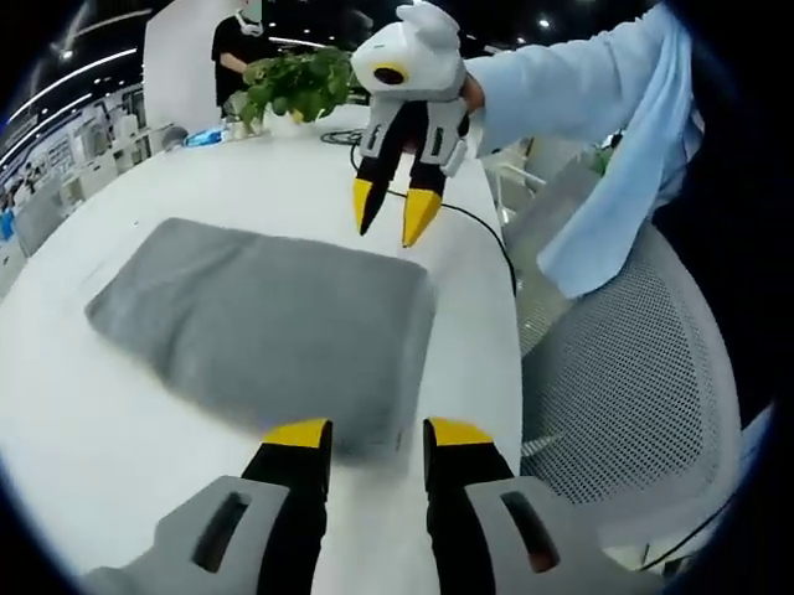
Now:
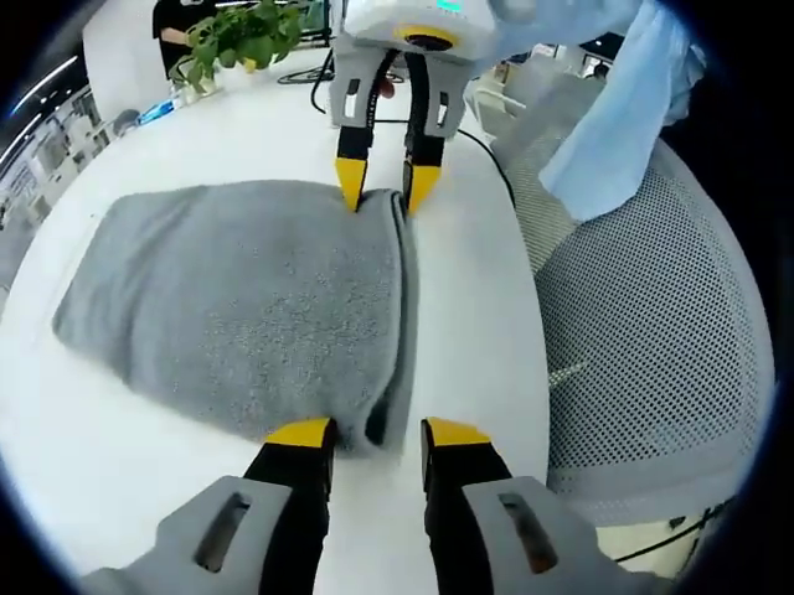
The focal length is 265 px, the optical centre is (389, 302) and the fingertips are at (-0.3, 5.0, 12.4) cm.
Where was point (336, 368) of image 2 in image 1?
[350, 387]
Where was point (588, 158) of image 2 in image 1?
[586, 233]
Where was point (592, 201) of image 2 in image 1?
[583, 276]
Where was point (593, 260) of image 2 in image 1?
[577, 335]
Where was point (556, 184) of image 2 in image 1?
[554, 263]
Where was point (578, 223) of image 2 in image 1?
[568, 302]
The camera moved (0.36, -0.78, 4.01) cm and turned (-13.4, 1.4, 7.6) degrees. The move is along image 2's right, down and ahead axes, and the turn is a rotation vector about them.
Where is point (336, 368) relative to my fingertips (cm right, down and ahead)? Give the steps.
Same point in image 1: (350, 387)
Lens distortion: too large to triangulate
Estimated depth ≈ 13.2 cm
Right of the camera ≈ -2.8 cm
Down from the camera ≈ 3.4 cm
Offset = (right, down, depth) - fingertips = (-2.8, 3.4, 13.2) - (-0.3, 5.0, 12.4) = (-2.5, -1.6, 0.8) cm
Would closing now pinch that exact spot? maybe
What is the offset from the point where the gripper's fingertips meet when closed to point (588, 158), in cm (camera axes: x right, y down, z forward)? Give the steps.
Same point in image 1: (586, 233)
Lens distortion: too large to triangulate
Estimated depth ≈ 15.3 cm
Right of the camera ≈ 17.3 cm
Down from the camera ≈ -12.5 cm
Offset = (right, down, depth) - fingertips = (17.3, -12.5, 15.3) - (-0.3, 5.0, 12.4) = (17.6, -17.5, 2.9) cm
Would closing now pinch that exact spot? no
